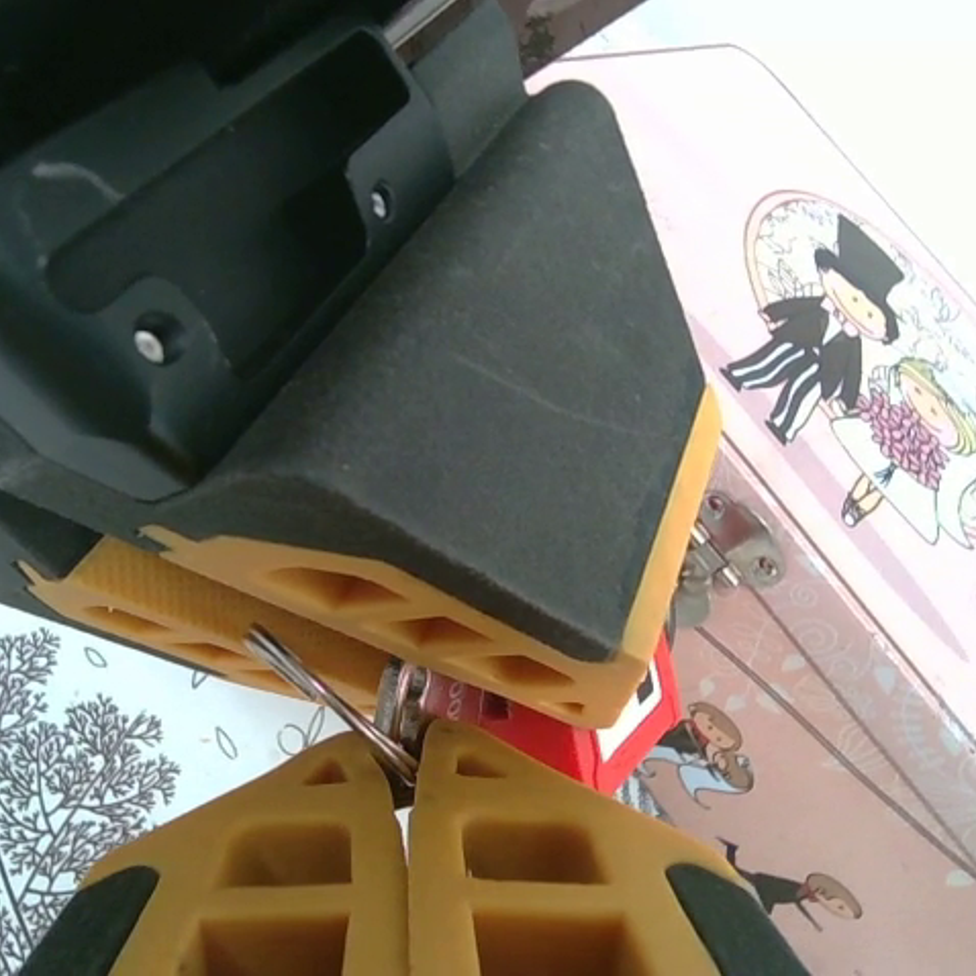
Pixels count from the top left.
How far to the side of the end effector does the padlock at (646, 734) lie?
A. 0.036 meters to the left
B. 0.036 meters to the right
B
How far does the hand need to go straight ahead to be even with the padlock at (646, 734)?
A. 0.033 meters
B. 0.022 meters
B
